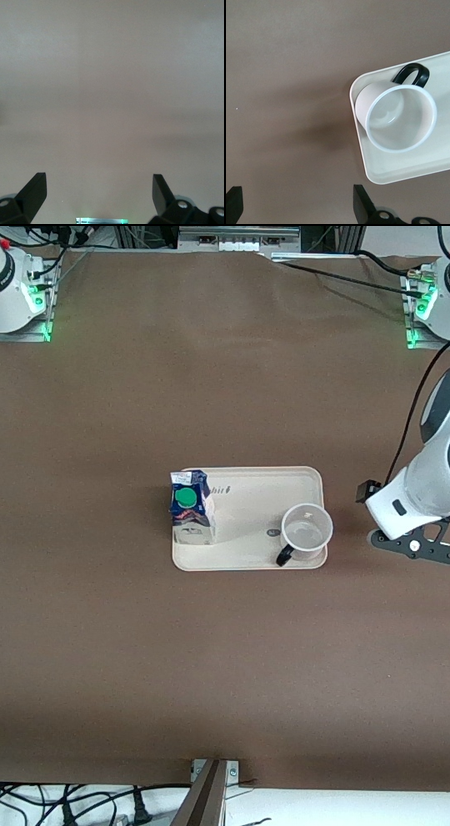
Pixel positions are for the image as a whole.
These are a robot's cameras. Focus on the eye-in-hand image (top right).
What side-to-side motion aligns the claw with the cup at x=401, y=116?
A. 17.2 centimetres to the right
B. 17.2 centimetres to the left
A
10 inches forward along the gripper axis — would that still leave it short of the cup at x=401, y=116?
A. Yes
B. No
B
